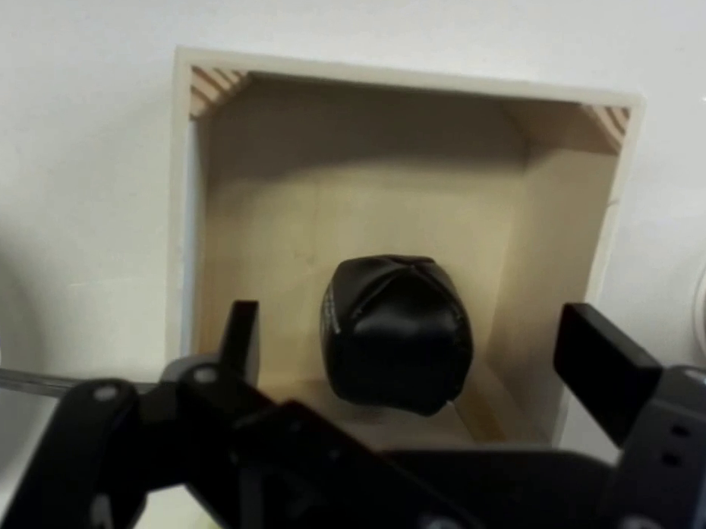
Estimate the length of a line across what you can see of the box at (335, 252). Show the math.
Real size ≈ 13.2 cm
Edges: (172, 236), (601, 280)
Size in pixels = √((601 - 172)² + (280 - 236)²) = 431 px
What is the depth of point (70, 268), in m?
0.224
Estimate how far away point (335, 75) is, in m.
0.156
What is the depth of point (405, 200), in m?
0.223
